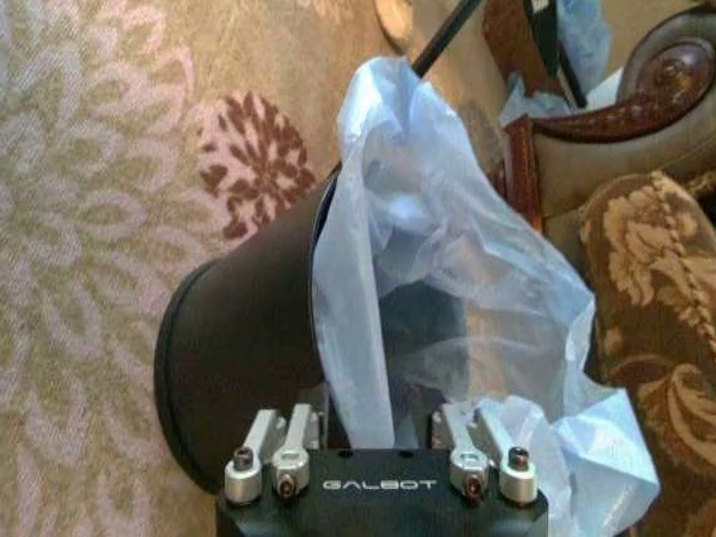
Operator: Which lies at the greater depth: the spot at pixel (x=557, y=465) or the spot at pixel (x=317, y=108)?
Robot: The spot at pixel (x=317, y=108).
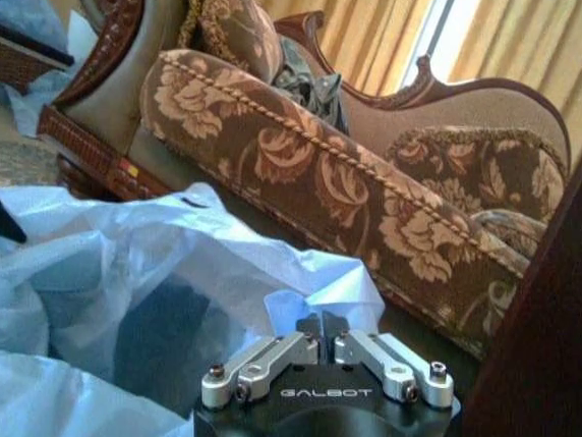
Operator: Which lies at the greater depth: the spot at pixel (x=574, y=129) or the spot at pixel (x=444, y=85)?
Robot: The spot at pixel (x=574, y=129).
